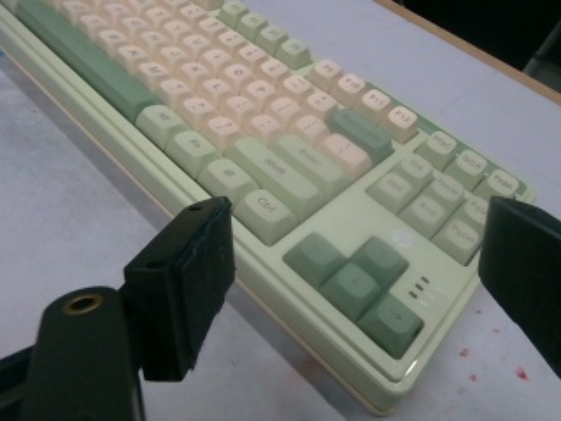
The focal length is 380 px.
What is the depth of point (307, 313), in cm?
14.0
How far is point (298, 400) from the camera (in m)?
0.138
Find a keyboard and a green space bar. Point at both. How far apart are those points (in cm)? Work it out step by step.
Keyboard: at (230, 116), depth ≈ 19.6 cm
Green space bar: at (120, 88), depth ≈ 18.6 cm
Offset in the image plane ≈ 5.4 cm
Depth offset = 19.6 − 18.6 = 1.0 cm
Total distance = √(offset in the image plane² + depth offset²) = √(5.4² + 1.0²) = 5.5 cm
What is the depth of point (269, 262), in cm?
14.9
